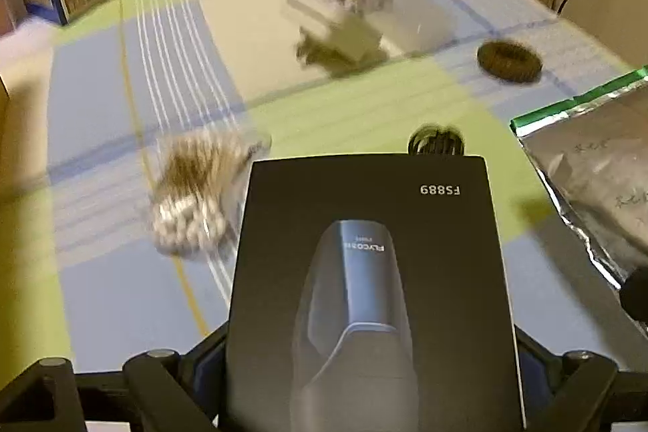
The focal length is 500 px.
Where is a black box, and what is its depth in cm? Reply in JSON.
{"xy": [372, 342], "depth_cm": 11.5}
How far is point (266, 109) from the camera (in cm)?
33.2
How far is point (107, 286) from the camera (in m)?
0.24
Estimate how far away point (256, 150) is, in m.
0.31
